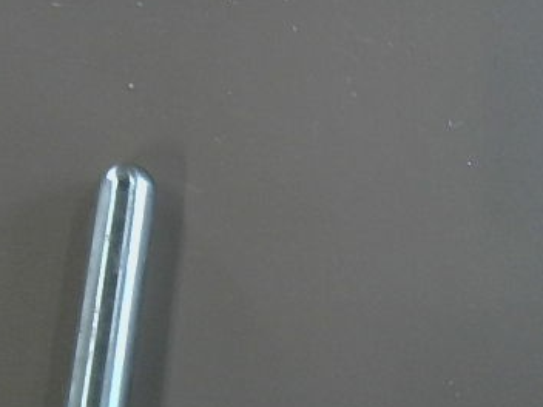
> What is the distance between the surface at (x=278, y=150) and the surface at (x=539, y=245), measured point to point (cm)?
12.4 centimetres
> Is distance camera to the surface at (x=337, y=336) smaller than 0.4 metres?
Yes
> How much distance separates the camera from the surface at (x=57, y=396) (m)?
0.305 metres
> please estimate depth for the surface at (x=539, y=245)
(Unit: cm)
31.6 centimetres
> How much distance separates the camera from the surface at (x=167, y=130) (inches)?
12.4 inches
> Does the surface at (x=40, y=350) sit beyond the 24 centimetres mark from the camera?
Yes
